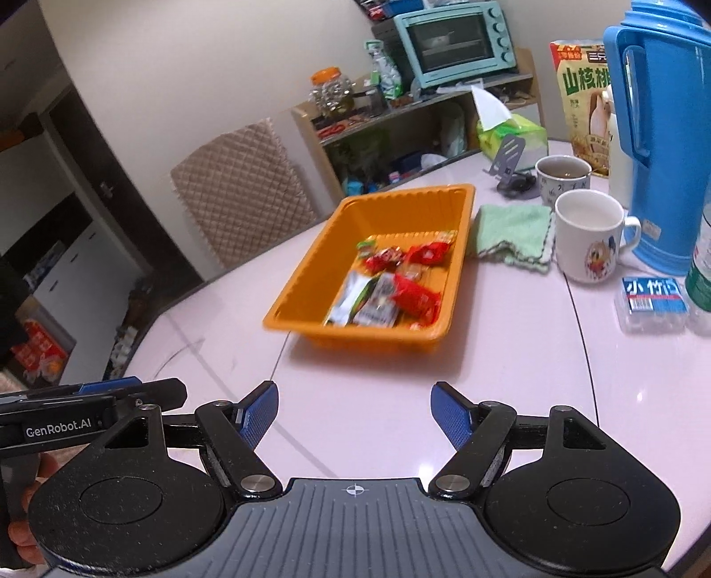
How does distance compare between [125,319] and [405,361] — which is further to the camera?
[125,319]

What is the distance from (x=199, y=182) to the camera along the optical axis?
104.4 cm

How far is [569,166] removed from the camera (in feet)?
1.287

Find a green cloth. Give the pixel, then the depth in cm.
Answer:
(516, 231), 38.7 cm

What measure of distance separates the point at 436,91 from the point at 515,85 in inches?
14.59

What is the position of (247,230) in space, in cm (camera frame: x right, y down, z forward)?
(-40.4, -29.1, 118.6)

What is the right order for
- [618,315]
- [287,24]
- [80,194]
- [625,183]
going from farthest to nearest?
[80,194]
[287,24]
[625,183]
[618,315]

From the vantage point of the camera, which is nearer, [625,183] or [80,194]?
[625,183]

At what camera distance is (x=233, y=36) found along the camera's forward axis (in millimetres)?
912

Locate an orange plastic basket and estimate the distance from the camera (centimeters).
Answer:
(307, 275), 43.2 centimeters

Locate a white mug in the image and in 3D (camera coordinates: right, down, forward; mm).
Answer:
[587, 235], at (234, -72, 270)

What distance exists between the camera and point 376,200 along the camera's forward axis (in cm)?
49.5

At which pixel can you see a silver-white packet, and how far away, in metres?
(351,298), 0.414 metres

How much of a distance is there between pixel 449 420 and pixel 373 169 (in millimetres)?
1368

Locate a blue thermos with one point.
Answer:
(658, 133)

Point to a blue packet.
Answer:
(653, 302)

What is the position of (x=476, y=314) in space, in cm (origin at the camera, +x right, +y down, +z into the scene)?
(13.7, 0.8, 36.0)

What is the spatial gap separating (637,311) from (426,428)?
24.4cm

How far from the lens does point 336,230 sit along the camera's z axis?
1.597 feet

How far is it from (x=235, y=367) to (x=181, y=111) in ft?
3.875

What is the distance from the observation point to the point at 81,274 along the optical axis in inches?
77.34

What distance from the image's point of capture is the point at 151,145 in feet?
3.518

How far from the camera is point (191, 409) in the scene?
41.9 centimetres
